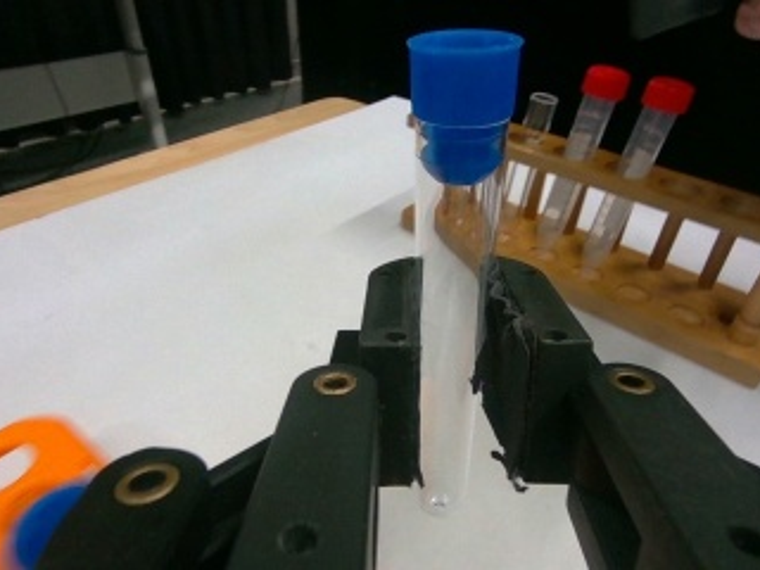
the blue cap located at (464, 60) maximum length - 1.9 centimetres
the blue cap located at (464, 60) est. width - 1.3 centimetres
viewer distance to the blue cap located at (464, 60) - 6.0 centimetres
